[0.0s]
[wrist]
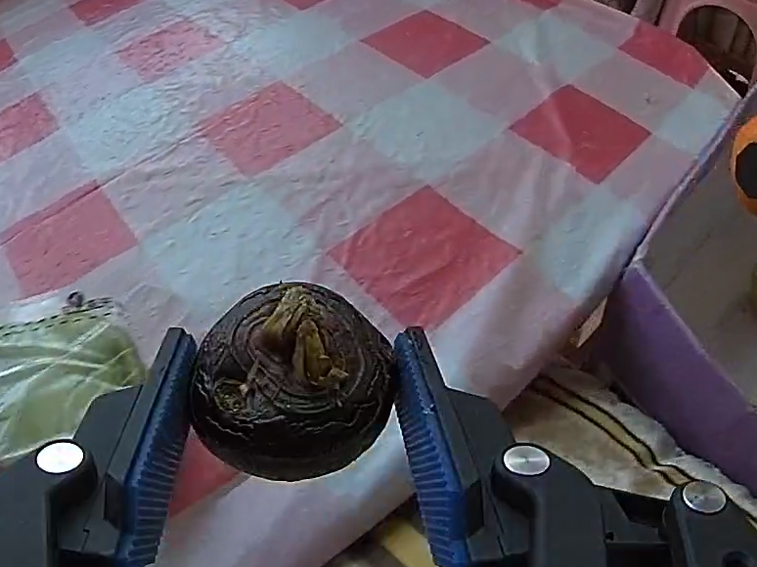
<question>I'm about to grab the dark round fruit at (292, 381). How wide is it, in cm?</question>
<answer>3.9</answer>
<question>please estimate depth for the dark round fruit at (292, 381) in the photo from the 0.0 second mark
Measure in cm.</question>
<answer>10.5</answer>
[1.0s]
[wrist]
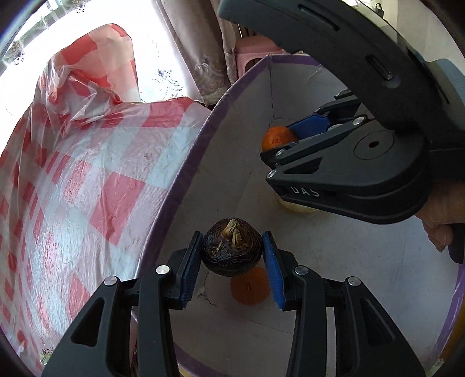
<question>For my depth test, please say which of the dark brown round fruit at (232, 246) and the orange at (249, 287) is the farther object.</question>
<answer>orange</answer>
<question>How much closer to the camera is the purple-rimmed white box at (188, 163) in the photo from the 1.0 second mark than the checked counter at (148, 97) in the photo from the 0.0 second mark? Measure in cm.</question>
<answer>21.0</answer>
